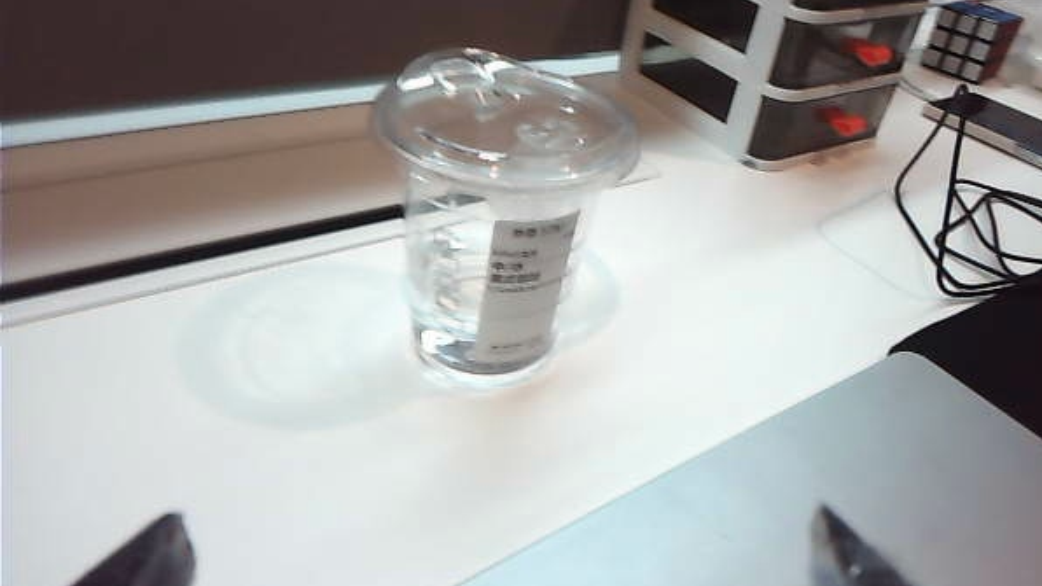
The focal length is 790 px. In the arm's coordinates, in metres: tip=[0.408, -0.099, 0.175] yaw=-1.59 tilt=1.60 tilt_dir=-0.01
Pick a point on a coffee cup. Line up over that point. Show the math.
Coffee cup: at (502, 212)
Spot straight below the gripper: below the picture
Error right in the picture ≈ -0.013 m
Error up in the picture ≈ 0.168 m
Picture right, in the arm's axes = (cos(yaw), sin(yaw)) = (cos(-1.59), sin(-1.59)) = (-0.019, -1.000)
Picture up, in the arm's axes = (-sin(yaw), cos(yaw)) = (1.000, -0.019)
Move = error right × picture right + error up × picture up = -0.013 × (-0.019, -1.000) + 0.168 × (1.000, -0.019) = (0.168, 0.010) m
Target = tip + move = (0.408, -0.099) + (0.168, 0.010) = (0.576, -0.089) m
Distance to move = √(0.168² + 0.010²) = 0.168 m
Lined up before moving (within 0.02 m)? 0.168 ≥ 0.02, so no
